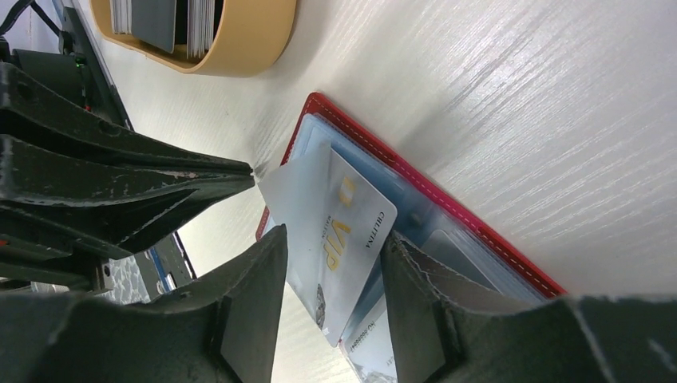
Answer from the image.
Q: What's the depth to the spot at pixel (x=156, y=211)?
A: Roughly 18.0 cm from the viewpoint.
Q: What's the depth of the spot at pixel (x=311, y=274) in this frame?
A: Looks like 17.2 cm.
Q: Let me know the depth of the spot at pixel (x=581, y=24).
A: The spot at pixel (x=581, y=24) sits about 9.8 cm away.
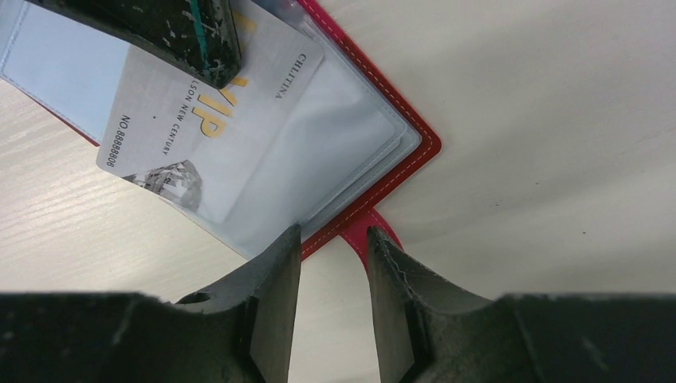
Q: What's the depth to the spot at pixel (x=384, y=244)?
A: Roughly 11.6 cm from the viewpoint.
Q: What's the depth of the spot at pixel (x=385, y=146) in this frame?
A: Looks like 13.1 cm.
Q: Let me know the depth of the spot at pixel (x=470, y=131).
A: The spot at pixel (x=470, y=131) sits about 13.9 cm away.
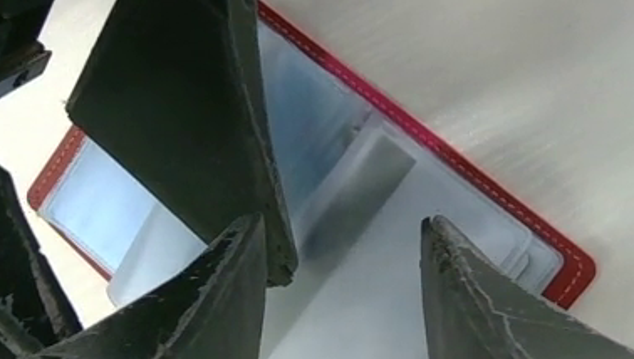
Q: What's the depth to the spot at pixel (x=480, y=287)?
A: Roughly 10.2 cm from the viewpoint.
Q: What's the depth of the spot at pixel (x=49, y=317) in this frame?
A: Looks like 12.2 cm.
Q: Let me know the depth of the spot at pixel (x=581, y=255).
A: The spot at pixel (x=581, y=255) sits about 20.3 cm away.
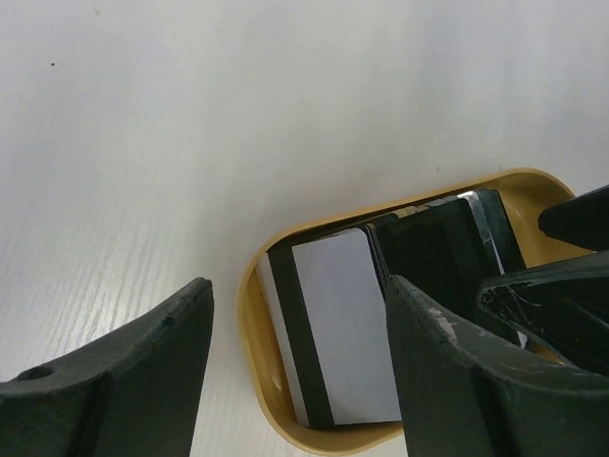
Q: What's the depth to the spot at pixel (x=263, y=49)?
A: Roughly 24.7 cm from the viewpoint.
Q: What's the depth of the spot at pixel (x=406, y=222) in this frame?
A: Looks like 21.0 cm.
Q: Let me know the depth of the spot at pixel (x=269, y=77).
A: The spot at pixel (x=269, y=77) sits about 24.6 cm away.
